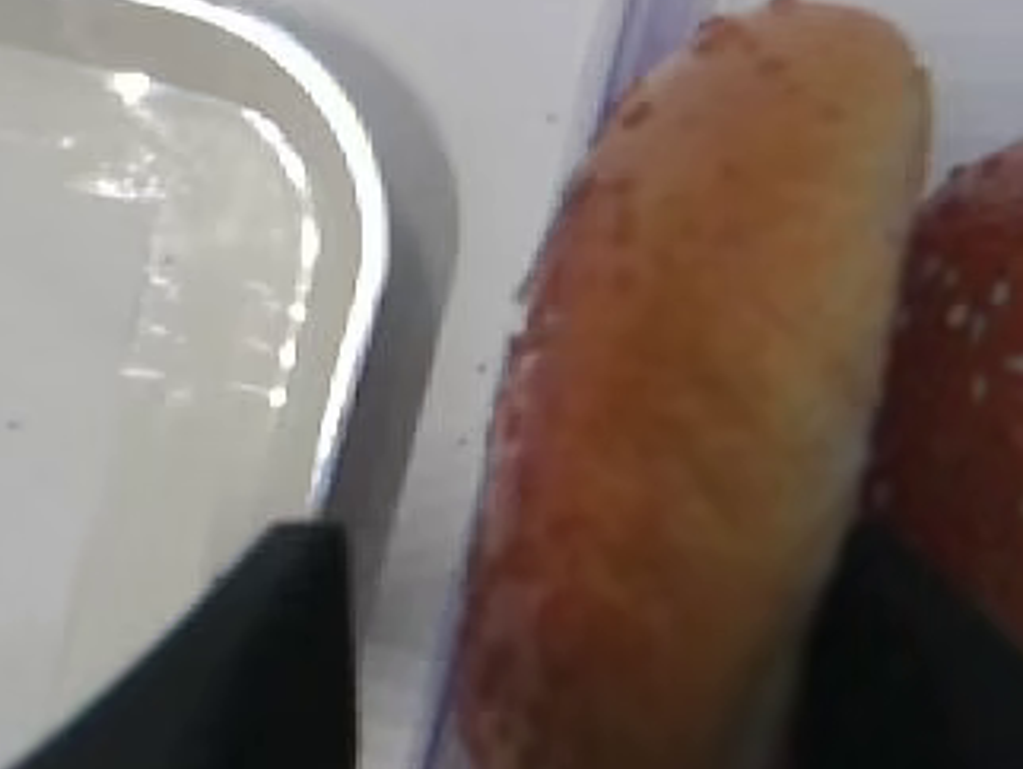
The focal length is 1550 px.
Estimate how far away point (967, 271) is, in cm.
13.2
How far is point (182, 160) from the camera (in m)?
0.20
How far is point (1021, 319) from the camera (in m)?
0.12
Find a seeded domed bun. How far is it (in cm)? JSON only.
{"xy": [687, 401], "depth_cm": 10.2}
